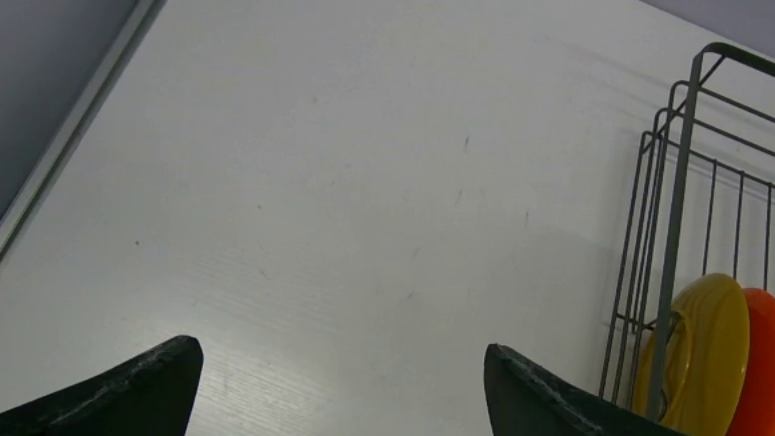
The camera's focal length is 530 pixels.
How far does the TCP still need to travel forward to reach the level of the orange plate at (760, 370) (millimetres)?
The orange plate at (760, 370): 76mm.
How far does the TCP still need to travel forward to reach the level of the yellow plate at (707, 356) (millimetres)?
The yellow plate at (707, 356): 89mm.
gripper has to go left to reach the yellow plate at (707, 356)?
no
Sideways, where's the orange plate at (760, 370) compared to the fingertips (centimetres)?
Roughly 23.6cm right for the orange plate at (760, 370).
